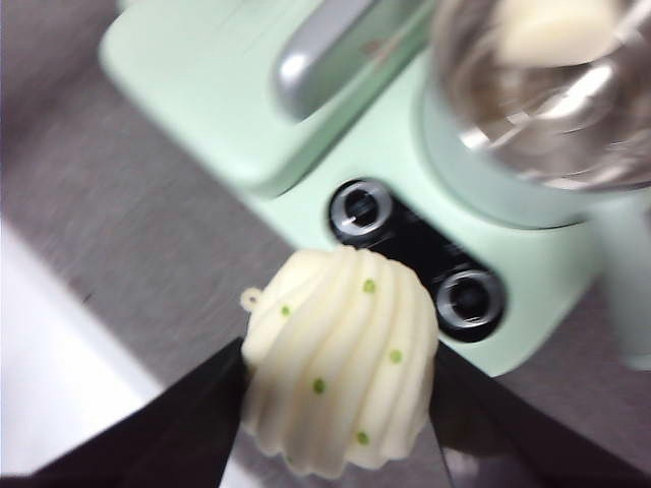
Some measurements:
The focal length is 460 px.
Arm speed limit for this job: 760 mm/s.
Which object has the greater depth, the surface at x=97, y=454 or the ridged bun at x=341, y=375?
The ridged bun at x=341, y=375
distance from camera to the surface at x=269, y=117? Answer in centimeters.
Around 28.4 centimeters
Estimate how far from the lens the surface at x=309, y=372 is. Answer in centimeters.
Around 10.3 centimeters
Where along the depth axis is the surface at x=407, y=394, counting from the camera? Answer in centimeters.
Around 10.4 centimeters
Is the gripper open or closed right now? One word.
Open
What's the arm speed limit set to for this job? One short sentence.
The arm speed limit is 760 mm/s.
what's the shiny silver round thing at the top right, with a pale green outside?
A toy cooking pot
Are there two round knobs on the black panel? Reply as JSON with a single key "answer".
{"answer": "yes"}
